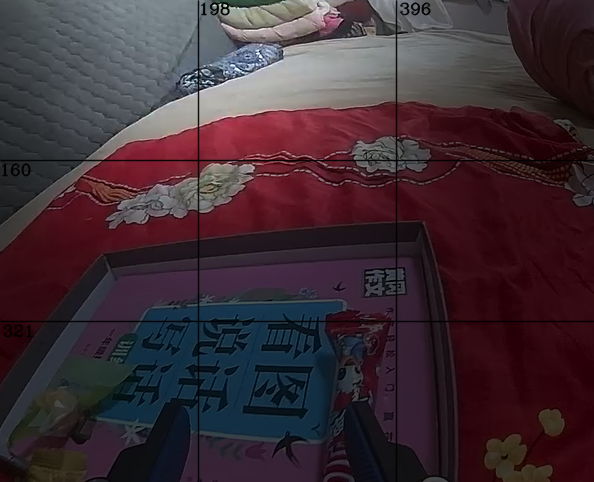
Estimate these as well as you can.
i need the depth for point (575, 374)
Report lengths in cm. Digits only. 18.0
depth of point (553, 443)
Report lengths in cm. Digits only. 15.3
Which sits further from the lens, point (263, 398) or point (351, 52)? point (351, 52)
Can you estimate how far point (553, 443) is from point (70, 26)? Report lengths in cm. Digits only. 127.5
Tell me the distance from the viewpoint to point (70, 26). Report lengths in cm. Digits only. 86.7
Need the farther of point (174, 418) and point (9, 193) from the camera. point (9, 193)
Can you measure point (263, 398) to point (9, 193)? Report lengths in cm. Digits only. 77.9
